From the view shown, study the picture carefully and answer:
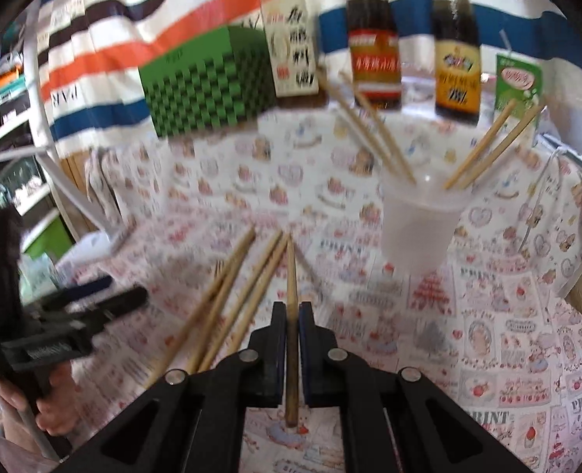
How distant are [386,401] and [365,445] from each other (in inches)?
1.02

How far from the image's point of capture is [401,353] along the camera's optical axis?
16.3cm

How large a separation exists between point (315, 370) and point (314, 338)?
0.054ft

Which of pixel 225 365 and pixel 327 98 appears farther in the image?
pixel 327 98

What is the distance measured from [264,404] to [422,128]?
27.3 cm

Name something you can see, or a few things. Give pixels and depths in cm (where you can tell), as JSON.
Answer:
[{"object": "green carton", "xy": [517, 82]}, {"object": "green checkered box", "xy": [211, 82], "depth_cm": 23.3}, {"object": "translucent plastic cup", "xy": [420, 230], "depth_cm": 19.4}, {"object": "wooden chopstick", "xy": [291, 272]}]

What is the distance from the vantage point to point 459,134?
19.5cm

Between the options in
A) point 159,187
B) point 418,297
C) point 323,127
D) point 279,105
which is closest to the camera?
point 418,297

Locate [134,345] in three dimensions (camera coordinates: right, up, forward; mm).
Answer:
(-162, -111, 189)

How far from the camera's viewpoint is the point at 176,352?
0.601 feet

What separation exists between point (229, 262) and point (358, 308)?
15.4 centimetres

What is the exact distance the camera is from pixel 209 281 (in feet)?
0.842

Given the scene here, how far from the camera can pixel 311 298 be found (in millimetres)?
224

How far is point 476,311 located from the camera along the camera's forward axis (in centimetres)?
17.5

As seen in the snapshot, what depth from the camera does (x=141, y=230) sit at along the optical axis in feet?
1.321

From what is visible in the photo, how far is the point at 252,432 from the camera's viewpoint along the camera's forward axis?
12.6cm

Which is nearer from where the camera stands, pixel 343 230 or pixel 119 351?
pixel 119 351

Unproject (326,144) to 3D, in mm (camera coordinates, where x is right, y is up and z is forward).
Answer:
(42, 110, 268)
